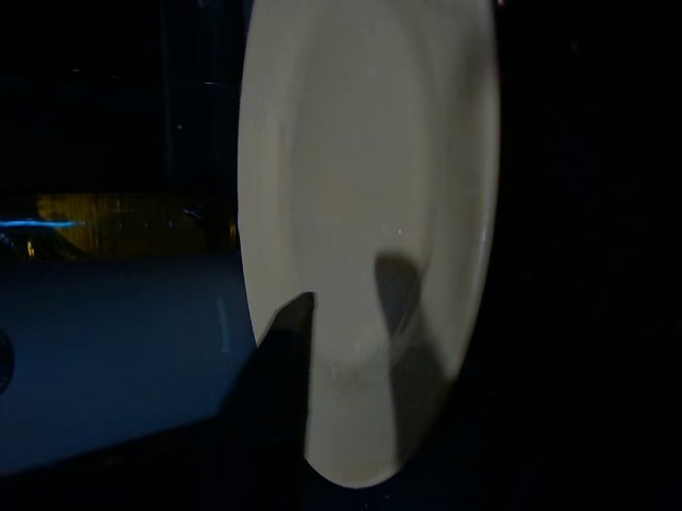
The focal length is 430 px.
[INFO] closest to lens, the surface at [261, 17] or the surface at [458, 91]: The surface at [458, 91]
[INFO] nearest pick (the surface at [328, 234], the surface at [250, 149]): The surface at [328, 234]
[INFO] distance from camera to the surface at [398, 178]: 13.1 centimetres
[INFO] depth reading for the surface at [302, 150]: 19.7 centimetres
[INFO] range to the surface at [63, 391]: 22.9 centimetres
